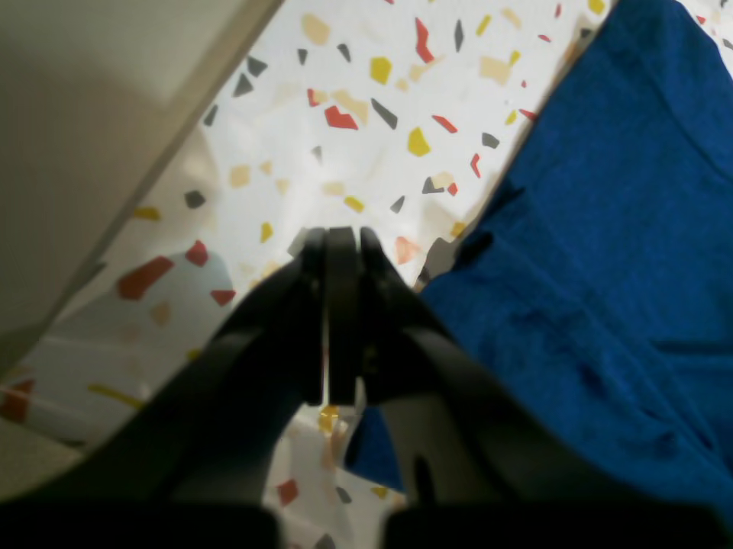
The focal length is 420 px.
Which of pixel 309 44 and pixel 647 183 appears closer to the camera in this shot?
pixel 309 44

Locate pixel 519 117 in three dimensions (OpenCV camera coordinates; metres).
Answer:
(0.078, -0.081, 0.221)

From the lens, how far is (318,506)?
163mm

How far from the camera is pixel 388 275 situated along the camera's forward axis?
0.099 m

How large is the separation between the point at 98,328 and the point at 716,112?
14.06 inches

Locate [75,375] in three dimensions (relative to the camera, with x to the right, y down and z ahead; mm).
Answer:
(-99, 34, 133)

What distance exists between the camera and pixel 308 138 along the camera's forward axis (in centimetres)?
17.8

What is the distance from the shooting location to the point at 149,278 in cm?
14.9

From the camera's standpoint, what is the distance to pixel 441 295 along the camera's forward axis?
0.195m

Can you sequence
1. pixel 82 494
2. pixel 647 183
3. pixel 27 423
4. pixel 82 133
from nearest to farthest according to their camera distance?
pixel 82 494 < pixel 27 423 < pixel 82 133 < pixel 647 183

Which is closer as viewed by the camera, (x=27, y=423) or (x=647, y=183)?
(x=27, y=423)

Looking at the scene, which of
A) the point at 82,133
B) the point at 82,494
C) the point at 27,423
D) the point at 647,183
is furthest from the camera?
the point at 647,183

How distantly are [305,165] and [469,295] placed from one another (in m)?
0.096

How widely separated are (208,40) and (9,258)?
0.116 meters

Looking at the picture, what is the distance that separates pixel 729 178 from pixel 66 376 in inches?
14.46

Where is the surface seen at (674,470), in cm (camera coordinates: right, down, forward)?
(16.9, 10.9, 23.8)

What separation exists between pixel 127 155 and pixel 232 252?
5.5cm

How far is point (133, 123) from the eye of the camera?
15.8cm

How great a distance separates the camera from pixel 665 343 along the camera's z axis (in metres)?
0.249

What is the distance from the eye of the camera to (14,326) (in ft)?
0.465

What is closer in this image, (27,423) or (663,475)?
(27,423)

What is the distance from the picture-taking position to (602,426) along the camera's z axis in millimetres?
221

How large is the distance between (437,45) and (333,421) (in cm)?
18.4
